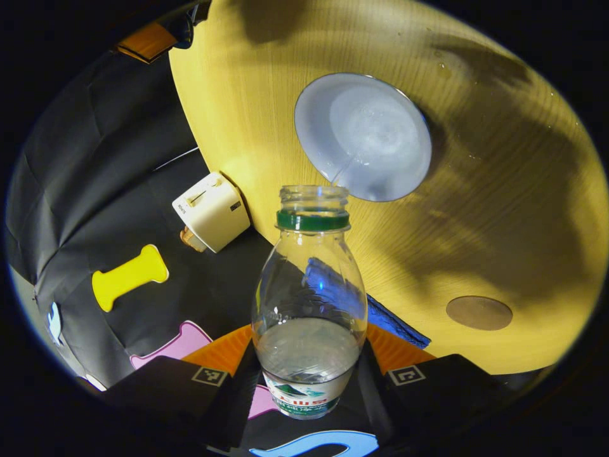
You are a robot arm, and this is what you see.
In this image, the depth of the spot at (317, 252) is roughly 8.5cm.
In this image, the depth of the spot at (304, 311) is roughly 8.1cm.
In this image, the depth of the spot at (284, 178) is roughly 29.8cm.
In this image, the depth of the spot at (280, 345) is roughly 8.1cm.
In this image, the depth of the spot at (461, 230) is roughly 13.4cm.
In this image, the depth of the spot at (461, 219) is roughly 12.8cm.
